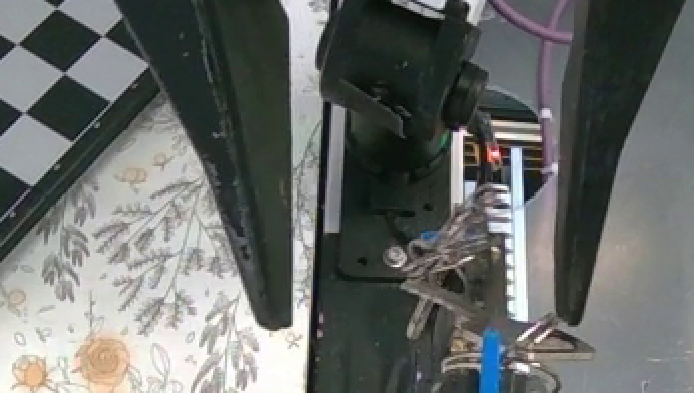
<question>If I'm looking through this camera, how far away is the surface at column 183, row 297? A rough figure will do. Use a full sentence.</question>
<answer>Relative to the camera, the surface at column 183, row 297 sits at a depth of 54 cm.</answer>
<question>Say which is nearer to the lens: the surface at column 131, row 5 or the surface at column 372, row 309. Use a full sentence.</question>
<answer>Between the surface at column 131, row 5 and the surface at column 372, row 309, the one more in the foreground is the surface at column 131, row 5.</answer>
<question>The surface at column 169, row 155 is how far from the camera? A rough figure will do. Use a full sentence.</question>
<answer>The distance between the lens and the surface at column 169, row 155 is 58 cm.</answer>
